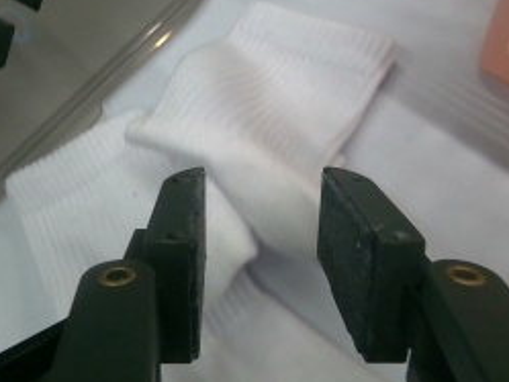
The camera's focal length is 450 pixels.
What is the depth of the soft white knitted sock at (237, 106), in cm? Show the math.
Actual size: about 6.8 cm
Endpoints: (173, 81), (340, 147)
Apparent size = sqrt((340 - 173)^2 + (147 - 81)^2) = 180 px
Distance from the camera = focal length * actual size / apparent size = 450 * 6.8 / 180 = 17.0 cm
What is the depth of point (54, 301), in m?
0.17
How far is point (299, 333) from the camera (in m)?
0.15
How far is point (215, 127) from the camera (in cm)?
15.4
